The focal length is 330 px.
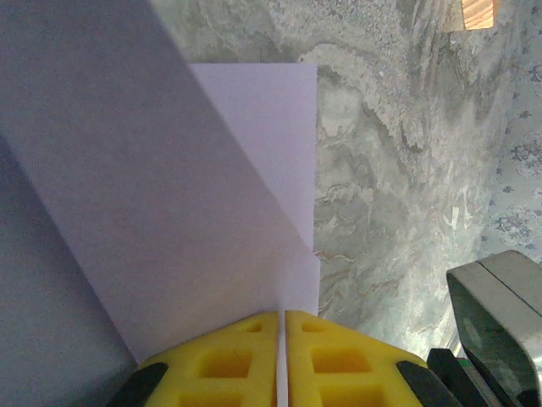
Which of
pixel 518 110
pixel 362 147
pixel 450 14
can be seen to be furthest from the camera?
pixel 518 110

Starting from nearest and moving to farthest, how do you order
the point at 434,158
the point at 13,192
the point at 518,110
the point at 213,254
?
the point at 13,192
the point at 213,254
the point at 434,158
the point at 518,110

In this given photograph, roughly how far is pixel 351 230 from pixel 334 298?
1.09 inches

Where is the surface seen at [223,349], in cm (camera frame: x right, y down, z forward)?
(-1.1, 3.1, 7.0)

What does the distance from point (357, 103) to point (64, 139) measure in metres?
0.092

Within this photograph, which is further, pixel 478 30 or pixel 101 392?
pixel 478 30

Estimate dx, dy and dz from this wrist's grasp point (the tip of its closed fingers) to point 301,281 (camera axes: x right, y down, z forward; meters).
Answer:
(0.007, -0.011, 0.008)

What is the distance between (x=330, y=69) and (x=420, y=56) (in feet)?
0.255

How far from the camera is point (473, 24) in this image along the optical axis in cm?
19.0

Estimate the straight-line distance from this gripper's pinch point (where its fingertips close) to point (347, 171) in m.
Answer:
0.058

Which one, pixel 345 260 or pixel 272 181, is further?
pixel 345 260

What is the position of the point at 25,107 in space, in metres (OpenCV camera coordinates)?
(-0.033, -0.013, 0.044)

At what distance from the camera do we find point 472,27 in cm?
19.3

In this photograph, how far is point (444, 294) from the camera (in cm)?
33.3

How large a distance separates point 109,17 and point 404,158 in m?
0.142

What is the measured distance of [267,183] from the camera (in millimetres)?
81

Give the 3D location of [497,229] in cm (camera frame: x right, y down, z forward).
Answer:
(36.8, 4.2, 54.4)

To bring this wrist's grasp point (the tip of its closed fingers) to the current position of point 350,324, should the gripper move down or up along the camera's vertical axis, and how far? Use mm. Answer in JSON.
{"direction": "down", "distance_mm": 20}

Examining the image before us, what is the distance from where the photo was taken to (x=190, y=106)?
0.206ft

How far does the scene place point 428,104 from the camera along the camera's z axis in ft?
0.567

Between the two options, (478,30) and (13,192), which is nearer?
(13,192)

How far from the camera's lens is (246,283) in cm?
8.2

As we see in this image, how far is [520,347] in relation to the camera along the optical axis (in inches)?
3.21

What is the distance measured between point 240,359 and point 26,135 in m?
0.056

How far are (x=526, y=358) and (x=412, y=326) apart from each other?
18.5 cm

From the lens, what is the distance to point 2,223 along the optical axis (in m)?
0.045

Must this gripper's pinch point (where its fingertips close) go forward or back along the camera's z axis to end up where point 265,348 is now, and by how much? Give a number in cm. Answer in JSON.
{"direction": "back", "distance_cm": 2.5}
